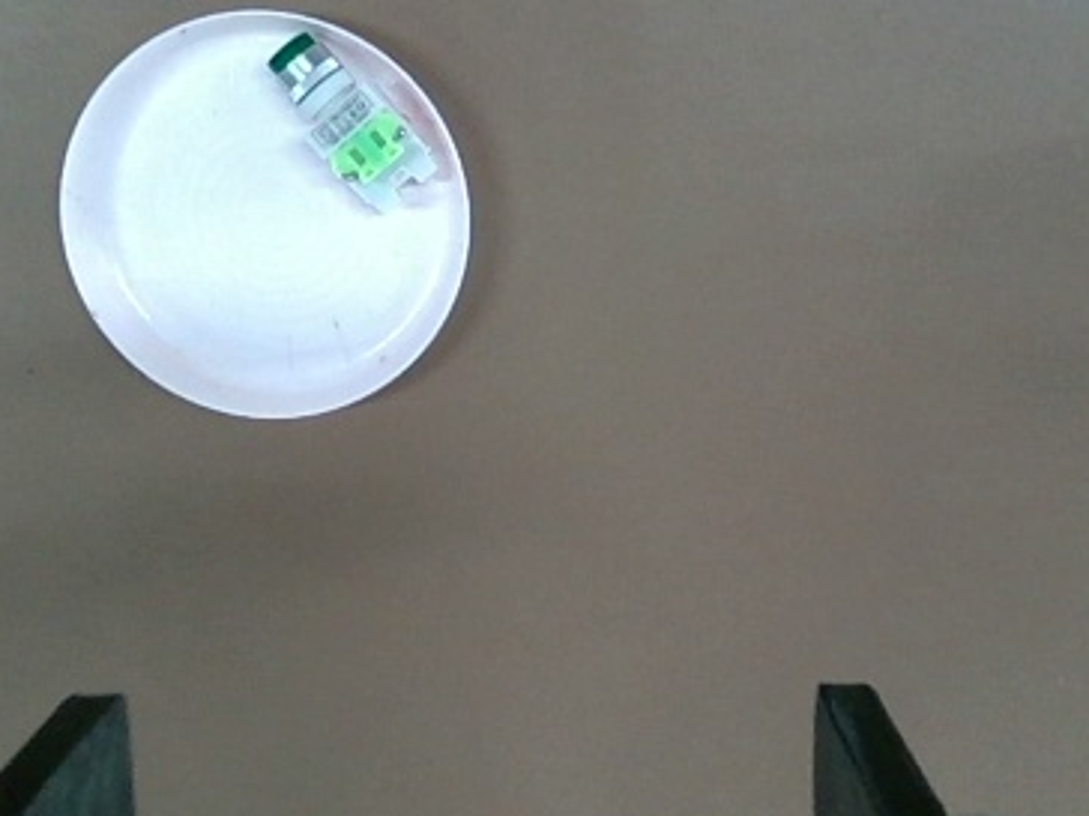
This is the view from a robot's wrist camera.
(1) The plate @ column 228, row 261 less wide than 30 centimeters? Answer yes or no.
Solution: yes
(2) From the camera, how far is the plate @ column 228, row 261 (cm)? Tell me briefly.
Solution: In camera coordinates, the plate @ column 228, row 261 has a depth of 54 centimeters.
